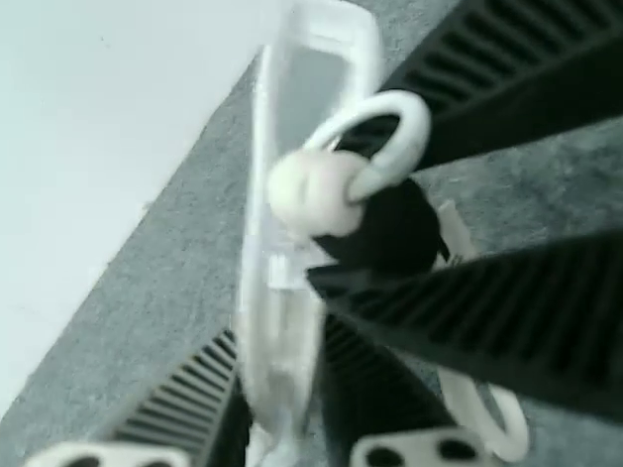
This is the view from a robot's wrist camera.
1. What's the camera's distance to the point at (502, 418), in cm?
19.7 cm.
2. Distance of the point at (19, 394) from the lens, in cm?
39.7 cm.
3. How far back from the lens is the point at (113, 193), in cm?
40.3 cm.
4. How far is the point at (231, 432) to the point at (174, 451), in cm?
1.6 cm.
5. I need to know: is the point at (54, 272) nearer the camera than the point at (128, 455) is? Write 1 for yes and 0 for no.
0
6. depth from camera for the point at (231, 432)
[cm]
8.6 cm.
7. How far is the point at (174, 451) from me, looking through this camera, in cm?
7.2 cm.
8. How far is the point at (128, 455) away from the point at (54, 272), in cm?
36.9 cm.
